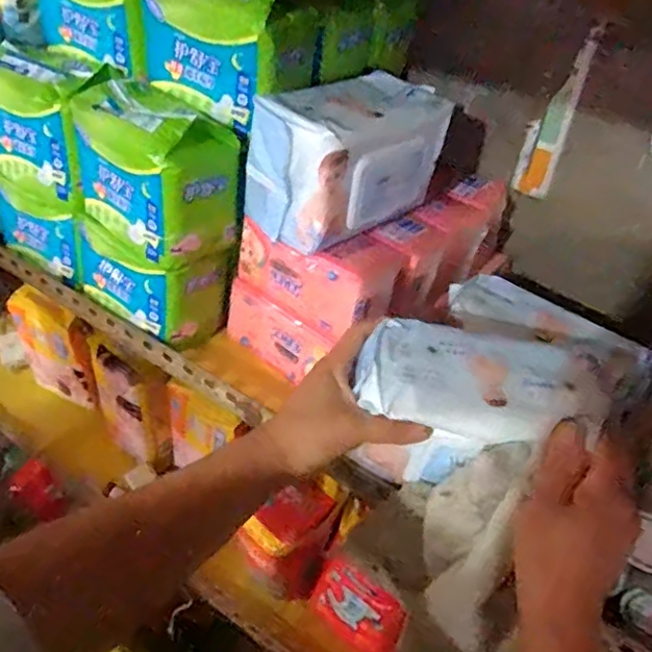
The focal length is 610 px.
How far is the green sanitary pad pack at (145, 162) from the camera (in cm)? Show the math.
Endpoints: (147, 84), (149, 268)
Actual span ≈ 15.2 cm
Span in pixels = sqrt((149 - 147)^2 + (268 - 84)^2) = 184 px
Depth = focal length * actual span / span in pixels = 610 * 15.2 / 184 = 50.4 cm
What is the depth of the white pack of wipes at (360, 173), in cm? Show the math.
Endpoints: (246, 158), (439, 158)
Actual span ≈ 15.7 cm
Span in pixels = 439 - 246 = 193 px
Depth = focal length * actual span / span in pixels = 610 * 15.7 / 193 = 49.6 cm
